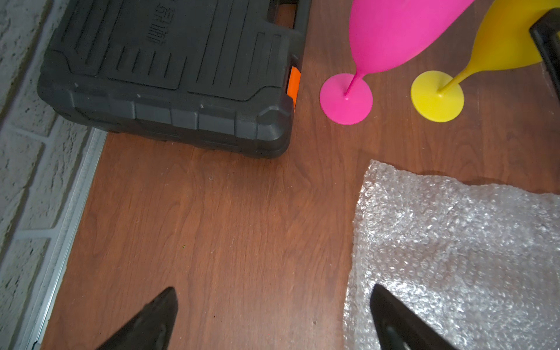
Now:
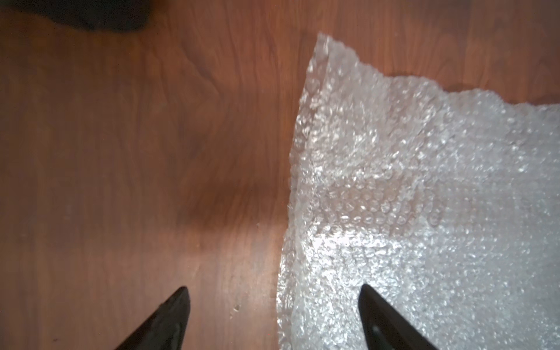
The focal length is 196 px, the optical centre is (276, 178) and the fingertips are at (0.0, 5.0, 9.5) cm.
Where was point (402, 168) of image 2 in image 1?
[437, 237]
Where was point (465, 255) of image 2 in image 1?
[509, 319]
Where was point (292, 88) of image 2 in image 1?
[353, 181]
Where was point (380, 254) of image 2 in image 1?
[423, 301]
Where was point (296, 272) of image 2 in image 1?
[357, 304]
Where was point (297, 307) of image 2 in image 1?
[358, 329]
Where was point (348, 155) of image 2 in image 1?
[393, 225]
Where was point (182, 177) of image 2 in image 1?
[289, 230]
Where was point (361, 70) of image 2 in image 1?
[398, 174]
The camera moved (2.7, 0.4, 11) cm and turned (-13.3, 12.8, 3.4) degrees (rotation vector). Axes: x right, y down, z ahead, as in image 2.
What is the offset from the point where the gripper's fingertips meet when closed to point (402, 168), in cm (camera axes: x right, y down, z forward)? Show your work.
Match in image 1: (437, 237)
Lens distortion: small
Corrected for the turn = (437, 237) rotated by (13.3, -12.8, -3.4) degrees = (372, 178)
Disparity in x = 372 − 402 = -30 px
Pixels from centre = 372 − 276 = 96 px
Depth = (focal length × move right − pixels from centre × move ahead) / disparity = (196 × 2.7 − 96 × 11) / (-30) = (529.2 − 1056) / (-30) = -526.8 / (-30) = 17.6 cm
Right of the camera = (x − centre x) × depth / focal length = (402 − 276) × 17.6 / 196 = 11.3 cm
Down from the camera = (y − centre y) × depth / focal length = (168 − 178) × 17.6 / 196 = -0.9 cm
Offset = (right, down, depth) − fingertips = (11.3, -0.9, 17.6) − (0.0, 5.0, 9.5) = (11.3, -5.9, 8.1) cm
Between the fingers? no
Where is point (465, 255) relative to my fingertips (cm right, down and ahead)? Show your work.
Match in image 1: (509, 319)
Lens distortion: small
Corrected for the turn = (509, 319) rotated by (13.3, -12.8, -3.4) degrees = (413, 232)
Disparity in x = 413 − 465 = -52 px
Pixels from centre = 413 − 276 = 137 px
Depth = (focal length × move right − pixels from centre × move ahead) / disparity = (196 × 2.7 − 137 × 11) / (-52) = (529.2 − 1507) / (-52) = -977.8 / (-52) = 18.8 cm
Right of the camera ≈ 18.2 cm
Down from the camera ≈ 7.0 cm
Offset = (right, down, depth) − fingertips = (18.2, 7.0, 18.8) − (0.0, 5.0, 9.5) = (18.2, 2.0, 9.3) cm
Between the fingers? no
